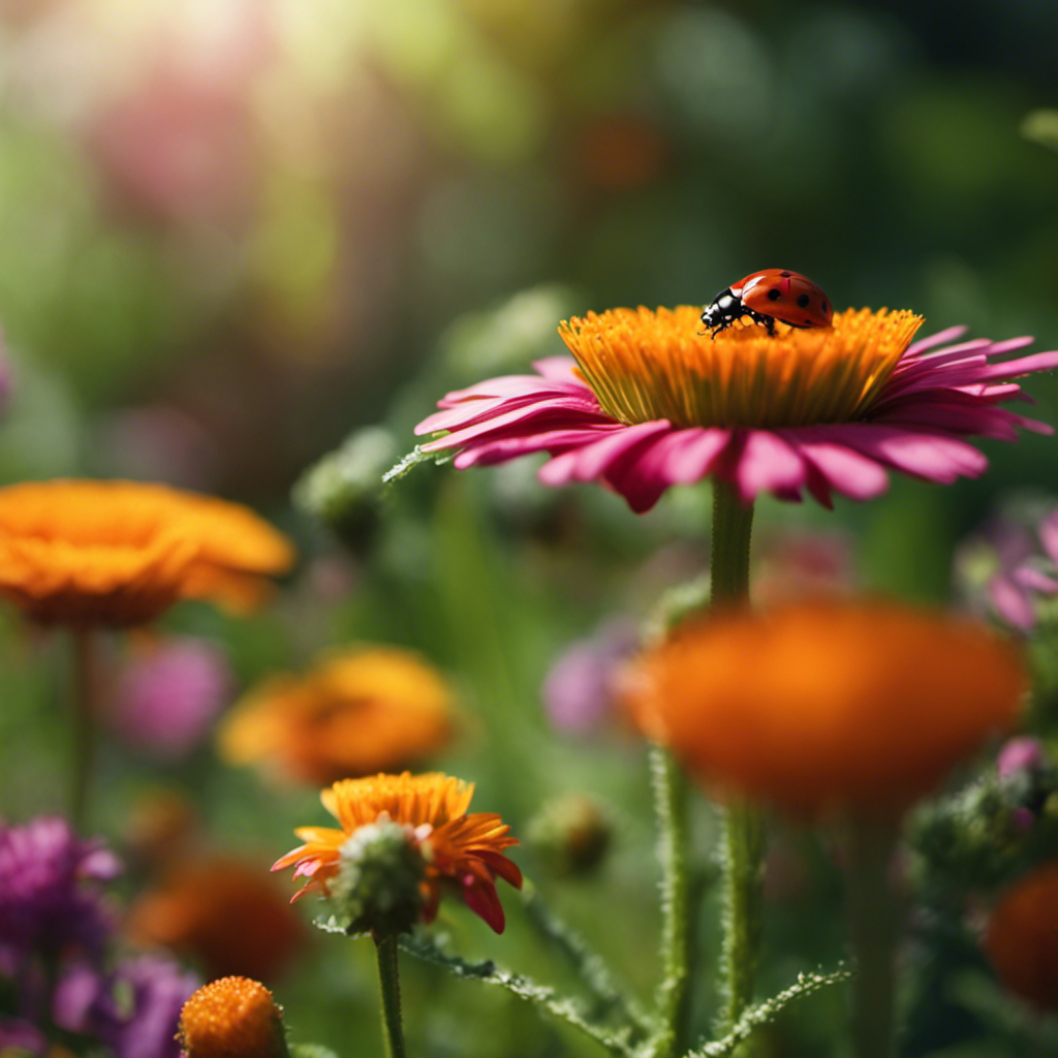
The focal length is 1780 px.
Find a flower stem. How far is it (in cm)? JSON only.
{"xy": [736, 813], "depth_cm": 10.9}
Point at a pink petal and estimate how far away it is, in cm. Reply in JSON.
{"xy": [529, 444], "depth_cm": 10.4}
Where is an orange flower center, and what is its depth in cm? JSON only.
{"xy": [737, 365], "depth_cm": 10.4}
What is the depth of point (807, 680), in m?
0.08
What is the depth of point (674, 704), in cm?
8.3
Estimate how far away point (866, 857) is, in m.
0.09
